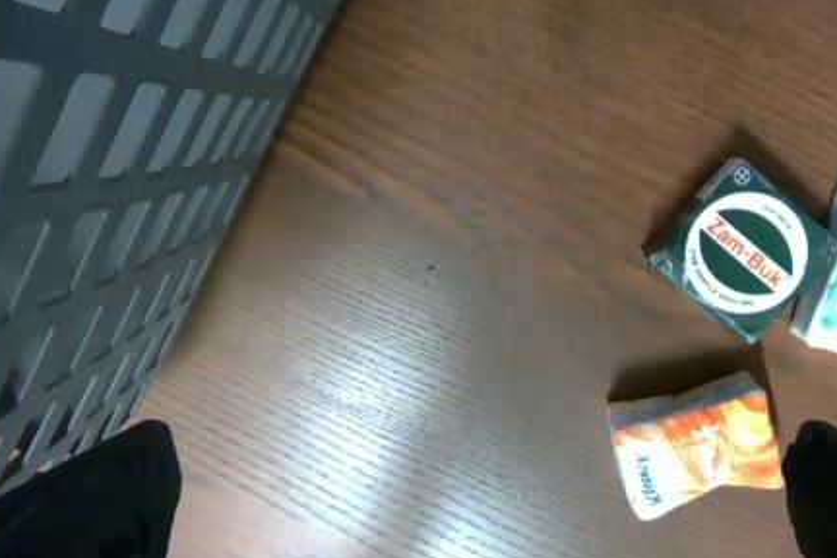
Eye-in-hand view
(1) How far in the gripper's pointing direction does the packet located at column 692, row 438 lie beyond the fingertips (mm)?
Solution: 148 millimeters.
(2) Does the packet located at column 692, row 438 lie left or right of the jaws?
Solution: Right.
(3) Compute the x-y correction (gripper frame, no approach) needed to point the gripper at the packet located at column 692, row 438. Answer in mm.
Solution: 101 millimeters right, 138 millimeters down.
